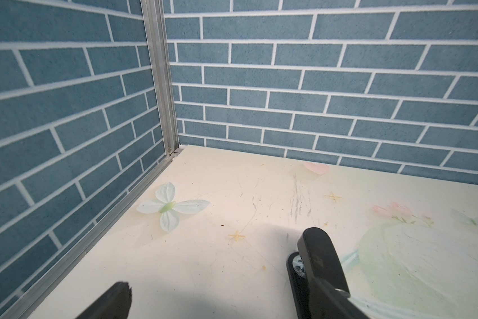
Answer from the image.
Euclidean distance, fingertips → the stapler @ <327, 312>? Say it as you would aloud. two inches
